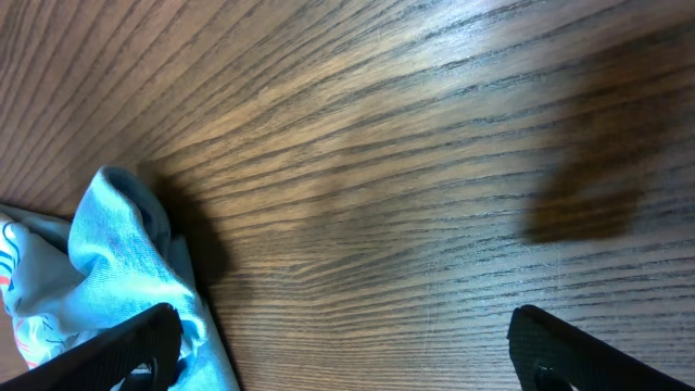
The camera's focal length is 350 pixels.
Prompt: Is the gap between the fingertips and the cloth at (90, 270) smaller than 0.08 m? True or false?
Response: false

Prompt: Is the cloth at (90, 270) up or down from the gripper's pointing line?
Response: down

